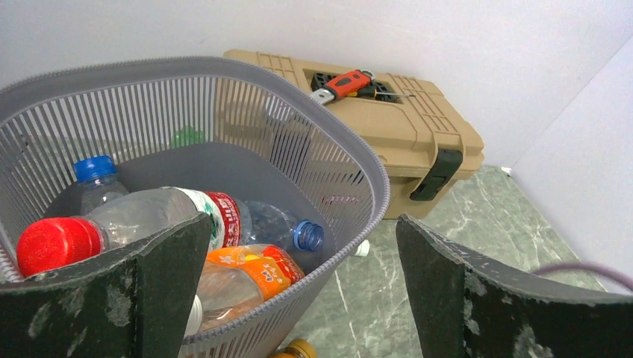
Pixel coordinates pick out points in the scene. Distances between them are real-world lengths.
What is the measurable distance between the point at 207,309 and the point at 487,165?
924 millimetres

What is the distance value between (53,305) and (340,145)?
0.848 feet

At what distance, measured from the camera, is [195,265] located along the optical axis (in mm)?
130

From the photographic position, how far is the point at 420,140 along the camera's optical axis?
496mm

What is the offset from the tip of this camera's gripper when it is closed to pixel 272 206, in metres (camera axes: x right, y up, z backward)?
(-0.041, -0.011, -0.204)

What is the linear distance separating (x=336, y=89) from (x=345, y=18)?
16.8cm

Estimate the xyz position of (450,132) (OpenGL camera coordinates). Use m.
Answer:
(0.218, 0.079, -0.520)

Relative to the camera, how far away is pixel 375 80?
23.44 inches

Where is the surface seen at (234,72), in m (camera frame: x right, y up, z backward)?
(-0.084, 0.112, -0.333)

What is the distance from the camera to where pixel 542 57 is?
2.278 feet

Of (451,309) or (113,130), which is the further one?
(113,130)

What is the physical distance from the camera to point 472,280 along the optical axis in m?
0.078

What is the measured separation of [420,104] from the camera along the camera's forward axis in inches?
22.25

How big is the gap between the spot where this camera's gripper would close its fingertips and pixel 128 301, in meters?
0.079

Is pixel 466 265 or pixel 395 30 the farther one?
pixel 395 30

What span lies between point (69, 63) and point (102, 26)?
93 mm

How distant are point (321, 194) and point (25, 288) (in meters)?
0.289

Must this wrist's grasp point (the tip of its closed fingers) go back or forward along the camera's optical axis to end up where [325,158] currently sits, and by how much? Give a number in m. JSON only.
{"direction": "forward", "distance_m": 0.171}

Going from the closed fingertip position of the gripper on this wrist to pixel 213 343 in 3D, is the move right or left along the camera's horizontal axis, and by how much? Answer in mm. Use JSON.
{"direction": "left", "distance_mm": 43}

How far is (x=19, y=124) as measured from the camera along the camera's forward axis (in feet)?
0.754

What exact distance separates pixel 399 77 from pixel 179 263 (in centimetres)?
60.3

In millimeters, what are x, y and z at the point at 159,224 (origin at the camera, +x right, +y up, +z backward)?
(-115, -32, -236)

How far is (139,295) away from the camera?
8.9cm

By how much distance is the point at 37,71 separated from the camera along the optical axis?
0.521 meters

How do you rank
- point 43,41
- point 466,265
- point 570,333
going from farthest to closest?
point 43,41 > point 466,265 > point 570,333

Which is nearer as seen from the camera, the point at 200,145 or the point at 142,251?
the point at 142,251

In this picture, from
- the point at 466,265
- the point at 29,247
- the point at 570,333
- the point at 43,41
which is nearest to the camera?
the point at 570,333
